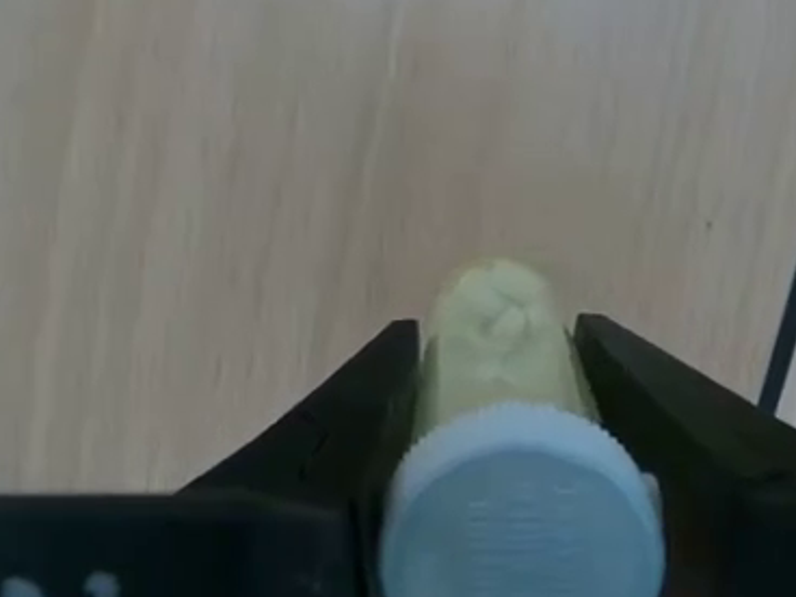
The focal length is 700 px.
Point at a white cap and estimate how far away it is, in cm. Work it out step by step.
Position in the image: (522, 535)
Opposite edges: (388, 508), (656, 508)
Size in the image = 656 - 388 = 268 px
Physical size ≈ 2.4 cm
Depth = focal length · physical size / size in the image = 700 · 2.4 / 268 = 6.3 cm
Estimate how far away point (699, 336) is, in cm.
12.8
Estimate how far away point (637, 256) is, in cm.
12.4
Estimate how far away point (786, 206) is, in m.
0.125
